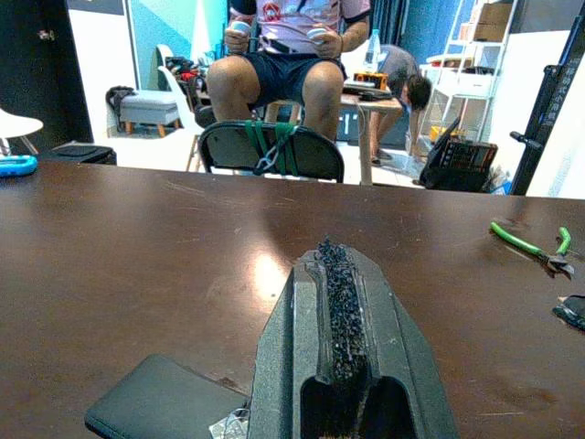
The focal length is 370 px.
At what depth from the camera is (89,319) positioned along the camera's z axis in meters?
0.34

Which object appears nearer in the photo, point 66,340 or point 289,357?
point 289,357

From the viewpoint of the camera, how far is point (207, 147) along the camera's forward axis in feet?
3.47

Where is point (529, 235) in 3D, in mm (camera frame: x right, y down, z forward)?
(332, 26, 516)

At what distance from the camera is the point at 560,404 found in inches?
10.89

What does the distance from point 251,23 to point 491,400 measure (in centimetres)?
137.6

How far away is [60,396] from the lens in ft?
0.88

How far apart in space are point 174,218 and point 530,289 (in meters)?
0.46

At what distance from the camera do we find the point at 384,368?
69 millimetres

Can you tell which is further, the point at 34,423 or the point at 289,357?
the point at 34,423

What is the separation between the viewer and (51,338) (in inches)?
12.48

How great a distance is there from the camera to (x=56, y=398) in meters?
0.27

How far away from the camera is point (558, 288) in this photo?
407 mm

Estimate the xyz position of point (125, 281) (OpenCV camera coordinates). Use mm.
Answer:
(-178, 69, 395)

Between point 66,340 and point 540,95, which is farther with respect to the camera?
point 540,95

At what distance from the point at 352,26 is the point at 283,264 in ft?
3.85

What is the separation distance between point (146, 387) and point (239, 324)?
95 mm

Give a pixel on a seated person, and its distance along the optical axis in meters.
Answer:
(288, 51), 1.290 meters
